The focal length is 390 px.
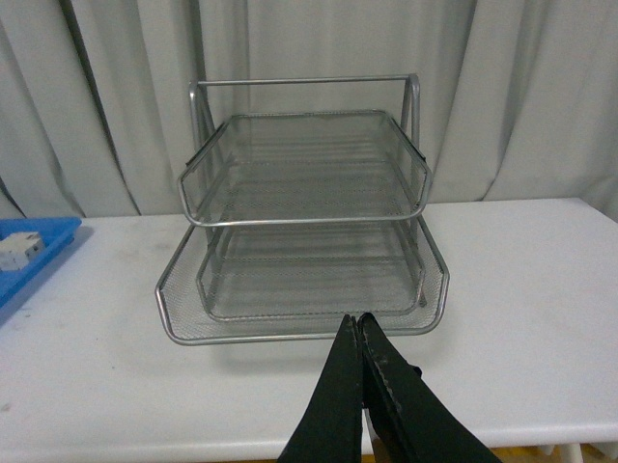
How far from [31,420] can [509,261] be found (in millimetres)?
629

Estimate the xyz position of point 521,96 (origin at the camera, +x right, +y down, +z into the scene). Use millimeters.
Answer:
(351, -230, 629)

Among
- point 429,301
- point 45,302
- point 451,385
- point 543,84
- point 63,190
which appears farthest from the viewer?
point 63,190

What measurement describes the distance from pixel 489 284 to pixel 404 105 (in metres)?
0.28

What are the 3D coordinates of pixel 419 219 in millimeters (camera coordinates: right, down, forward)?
(121, -18, 421)

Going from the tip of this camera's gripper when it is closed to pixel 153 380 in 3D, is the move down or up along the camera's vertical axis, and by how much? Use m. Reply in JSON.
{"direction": "down", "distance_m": 0.134}

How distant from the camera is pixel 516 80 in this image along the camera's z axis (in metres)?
0.62

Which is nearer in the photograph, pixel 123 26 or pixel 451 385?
pixel 451 385

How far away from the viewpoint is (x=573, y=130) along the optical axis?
0.66 metres

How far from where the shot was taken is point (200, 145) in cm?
50.8

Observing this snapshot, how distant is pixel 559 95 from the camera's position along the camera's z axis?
0.62m

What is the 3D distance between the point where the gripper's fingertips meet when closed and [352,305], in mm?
413

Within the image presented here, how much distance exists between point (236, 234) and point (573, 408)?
1.652 feet

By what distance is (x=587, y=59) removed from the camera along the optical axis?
0.59 m

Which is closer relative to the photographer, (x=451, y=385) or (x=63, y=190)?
(x=451, y=385)

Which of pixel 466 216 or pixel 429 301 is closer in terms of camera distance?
pixel 429 301

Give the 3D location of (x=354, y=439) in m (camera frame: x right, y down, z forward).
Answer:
(0.007, 0.033, 0.061)

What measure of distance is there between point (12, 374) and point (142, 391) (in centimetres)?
15.7

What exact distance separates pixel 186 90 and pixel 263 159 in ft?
0.56

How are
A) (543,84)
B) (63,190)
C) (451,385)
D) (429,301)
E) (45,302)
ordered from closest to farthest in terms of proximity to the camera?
1. (429,301)
2. (451,385)
3. (45,302)
4. (543,84)
5. (63,190)

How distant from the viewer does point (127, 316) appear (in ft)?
1.63

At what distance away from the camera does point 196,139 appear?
19.66 inches

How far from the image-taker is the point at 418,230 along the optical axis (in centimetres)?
42.9

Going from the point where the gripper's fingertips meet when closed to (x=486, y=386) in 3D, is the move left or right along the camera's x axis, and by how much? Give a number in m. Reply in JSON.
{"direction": "right", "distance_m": 0.176}

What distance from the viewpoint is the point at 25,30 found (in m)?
0.54

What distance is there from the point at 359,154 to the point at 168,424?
51.1 centimetres

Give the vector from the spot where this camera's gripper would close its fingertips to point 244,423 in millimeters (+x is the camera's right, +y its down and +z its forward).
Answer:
(-70, 159, 268)
